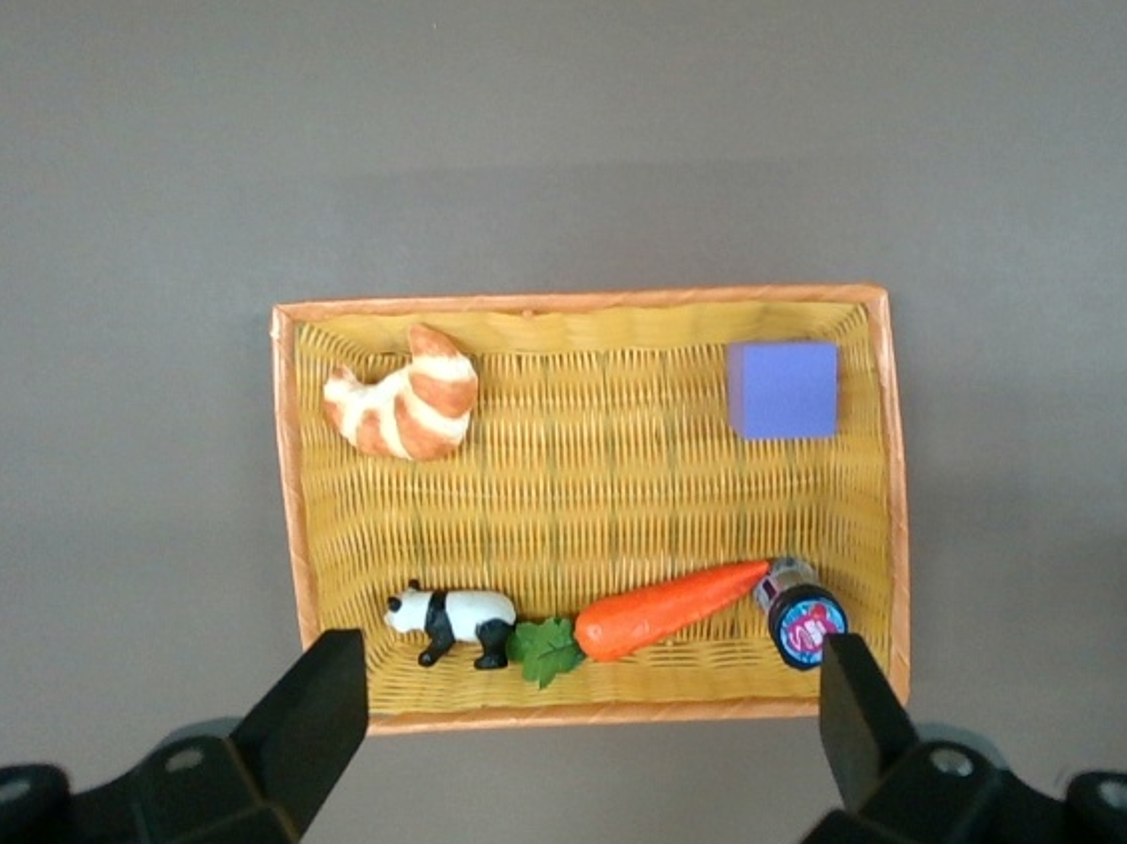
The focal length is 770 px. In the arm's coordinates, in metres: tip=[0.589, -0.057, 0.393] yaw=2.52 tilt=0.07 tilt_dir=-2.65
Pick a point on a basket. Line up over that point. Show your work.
Basket: at (602, 476)
Going straight down, the gripper lands at: (611, 462)
Offset right in the picture ≈ -0.006 m
Offset up in the picture ≈ -0.010 m
Picture right, in the arm's axes = (cos(yaw), sin(yaw)) = (cos(2.52), sin(2.52)) = (-0.813, 0.582)
Picture up, in the arm's axes = (-sin(yaw), cos(yaw)) = (-0.582, -0.813)
Move = offset right * picture right + offset up * picture up = -0.006 * (-0.813, 0.582) + (-0.010) * (-0.582, -0.813) = (0.011, 0.005) m
Target = tip + move = (0.589, -0.057) + (0.011, 0.005) = (0.600, -0.052) m
Length of the move = sqrt(0.011^2 + 0.005^2) = 0.012 m
Lined up already (within 0.02 m)? 0.012 < 0.02, so yes
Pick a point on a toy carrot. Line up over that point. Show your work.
Toy carrot: at (628, 622)
Going straight down, the gripper lands at: (611, 462)
Offset right in the picture ≈ 0.009 m
Offset up in the picture ≈ -0.108 m
Picture right, in the arm's axes = (cos(yaw), sin(yaw)) = (cos(2.52), sin(2.52)) = (-0.813, 0.582)
Picture up, in the arm's axes = (-sin(yaw), cos(yaw)) = (-0.582, -0.813)
Move = offset right * picture right + offset up * picture up = 0.009 * (-0.813, 0.582) + (-0.108) * (-0.582, -0.813) = (0.056, 0.093) m
Target = tip + move = (0.589, -0.057) + (0.056, 0.093) = (0.645, 0.036) m
Length of the move = sqrt(0.056^2 + 0.093^2) = 0.109 m
Lined up already (within 0.02 m)? 0.109 >= 0.02, so no
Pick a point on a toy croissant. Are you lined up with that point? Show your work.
Toy croissant: at (407, 417)
Going straight down, the gripper lands at: (611, 462)
Offset right in the picture ≈ -0.131 m
Offset up in the picture ≈ 0.039 m
Picture right, in the arm's axes = (cos(yaw), sin(yaw)) = (cos(2.52), sin(2.52)) = (-0.813, 0.582)
Picture up, in the arm's axes = (-sin(yaw), cos(yaw)) = (-0.582, -0.813)
Move = offset right * picture right + offset up * picture up = -0.131 * (-0.813, 0.582) + 0.039 * (-0.582, -0.813) = (0.084, -0.108) m
Target = tip + move = (0.589, -0.057) + (0.084, -0.108) = (0.673, -0.165) m
Length of the move = sqrt(0.084^2 + (-0.108)^2) = 0.137 m
Lined up (within 0.02 m)? 0.137 >= 0.02, so no
